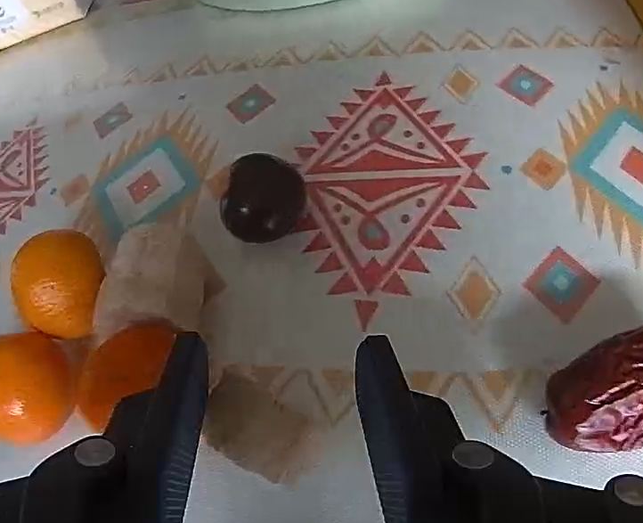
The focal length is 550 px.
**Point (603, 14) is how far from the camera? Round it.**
Maybe 21 cm.

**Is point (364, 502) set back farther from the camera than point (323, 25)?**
no

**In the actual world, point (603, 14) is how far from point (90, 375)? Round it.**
25 cm or so.

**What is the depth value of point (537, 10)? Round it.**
22 cm, roughly.

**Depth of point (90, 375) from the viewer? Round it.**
Estimated at 13 cm.

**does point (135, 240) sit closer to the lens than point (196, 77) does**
yes

